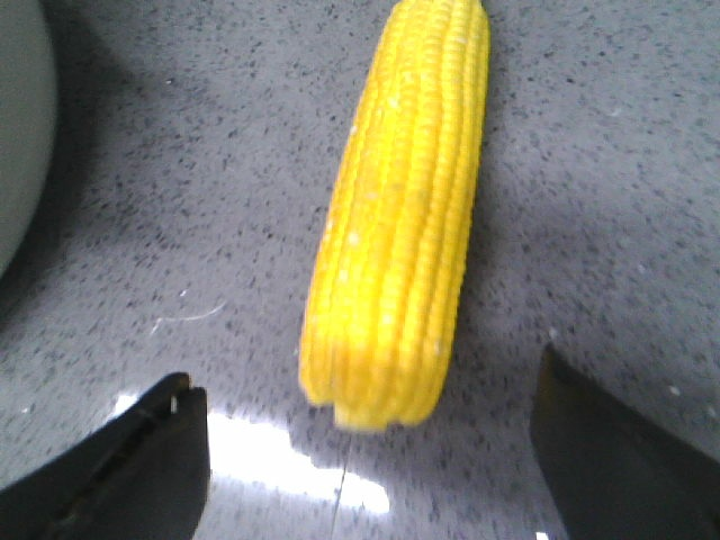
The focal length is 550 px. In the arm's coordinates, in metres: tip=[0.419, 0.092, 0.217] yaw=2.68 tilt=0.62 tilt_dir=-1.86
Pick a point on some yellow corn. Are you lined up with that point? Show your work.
Yellow corn: at (380, 309)
Spot straight below the gripper: (392, 405)
Gap right in the picture ~ -0.002 m
Gap up in the picture ~ 0.029 m
Picture right, in the arm's axes = (cos(yaw), sin(yaw)) = (cos(2.68), sin(2.68)) = (-0.895, 0.445)
Picture up, in the arm's axes = (-sin(yaw), cos(yaw)) = (-0.445, -0.895)
Move = gap right * picture right + gap up * picture up = -0.002 * (-0.895, 0.445) + 0.029 * (-0.445, -0.895) = (-0.011, -0.027) m
Target = tip + move = (0.419, 0.092) + (-0.011, -0.027) = (0.408, 0.065) m
Length of the move = sqrt((-0.011)**2 + (-0.027)**2) = 0.029 m
Lined up (within 0.02 m)? 0.029 >= 0.02, so no
